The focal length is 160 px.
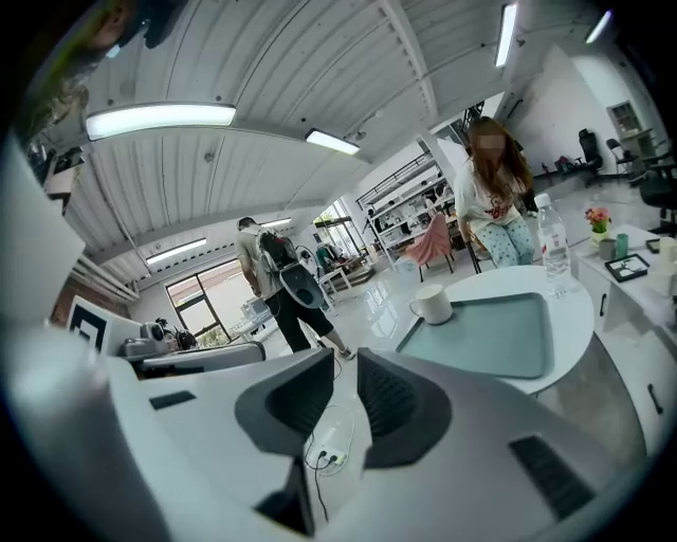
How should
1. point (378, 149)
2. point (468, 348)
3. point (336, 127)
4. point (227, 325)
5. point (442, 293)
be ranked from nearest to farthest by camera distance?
point (468, 348) < point (442, 293) < point (336, 127) < point (378, 149) < point (227, 325)

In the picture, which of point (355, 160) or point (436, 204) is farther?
point (355, 160)

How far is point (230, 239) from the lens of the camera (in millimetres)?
3874

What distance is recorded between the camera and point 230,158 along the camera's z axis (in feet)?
5.314

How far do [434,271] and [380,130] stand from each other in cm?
296.4

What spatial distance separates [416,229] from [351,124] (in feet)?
8.318

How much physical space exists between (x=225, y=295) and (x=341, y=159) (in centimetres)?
467.1

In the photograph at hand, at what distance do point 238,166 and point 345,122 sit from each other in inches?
71.12

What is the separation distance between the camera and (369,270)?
4.678 meters

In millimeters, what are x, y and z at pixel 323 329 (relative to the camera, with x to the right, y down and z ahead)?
(-184, 565, 1472)

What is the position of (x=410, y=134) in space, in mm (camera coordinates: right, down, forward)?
(1569, -3111, 2827)

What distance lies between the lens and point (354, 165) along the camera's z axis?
11.731 feet

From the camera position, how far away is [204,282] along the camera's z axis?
367.4 centimetres

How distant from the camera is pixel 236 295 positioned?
164.41 inches

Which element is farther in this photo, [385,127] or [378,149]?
[378,149]

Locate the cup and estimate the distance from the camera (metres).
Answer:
[431, 304], 0.384 metres

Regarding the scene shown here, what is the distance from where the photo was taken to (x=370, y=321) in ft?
7.026

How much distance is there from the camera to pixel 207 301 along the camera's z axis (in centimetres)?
361.3
